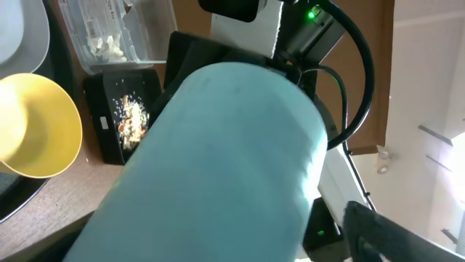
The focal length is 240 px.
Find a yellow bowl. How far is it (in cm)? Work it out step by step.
Position in the image: (44, 155)
Edges: (41, 76), (41, 177)
Apparent size = 177 - 76 = 101 px
Actual size ~ 12.0 cm
Depth = focal length * actual size / apparent size = 240 * 12.0 / 101 = 28.5 cm
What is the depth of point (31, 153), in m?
0.296
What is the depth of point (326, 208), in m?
0.407
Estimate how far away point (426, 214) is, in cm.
319.2
